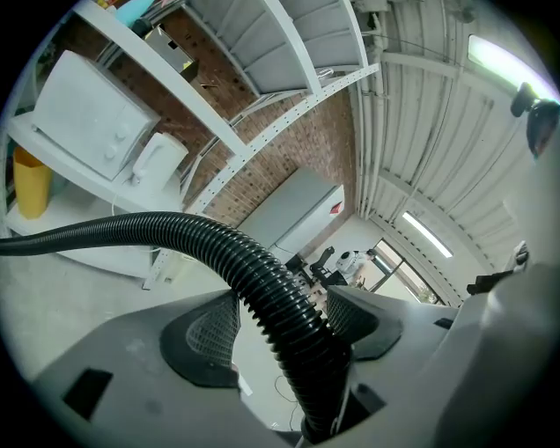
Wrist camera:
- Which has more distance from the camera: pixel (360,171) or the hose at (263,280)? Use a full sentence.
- Measured from the camera, the farther of the hose at (263,280) and pixel (360,171) is pixel (360,171).
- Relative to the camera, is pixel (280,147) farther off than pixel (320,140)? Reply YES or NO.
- NO
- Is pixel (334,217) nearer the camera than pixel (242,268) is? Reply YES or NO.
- NO
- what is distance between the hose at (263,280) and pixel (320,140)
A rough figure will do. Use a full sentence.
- A string stretched from the hose at (263,280) to pixel (320,140) would measure 177 centimeters.
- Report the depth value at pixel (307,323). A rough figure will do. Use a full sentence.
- The depth of pixel (307,323) is 8 centimeters.
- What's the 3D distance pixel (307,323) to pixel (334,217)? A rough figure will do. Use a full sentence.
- In the real scene, pixel (307,323) and pixel (334,217) are separated by 157 centimeters, point to point.
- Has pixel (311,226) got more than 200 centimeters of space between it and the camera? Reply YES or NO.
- NO
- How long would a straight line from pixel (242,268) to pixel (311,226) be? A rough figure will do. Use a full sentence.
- Between pixel (242,268) and pixel (311,226), the distance is 130 centimeters.
